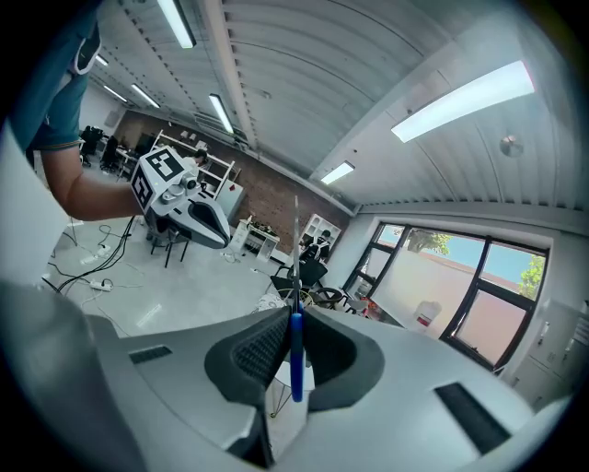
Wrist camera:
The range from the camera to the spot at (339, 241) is 5.2 m.
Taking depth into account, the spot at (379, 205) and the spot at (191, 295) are 4.9 m apart.
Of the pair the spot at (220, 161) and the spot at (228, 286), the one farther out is the spot at (220, 161).
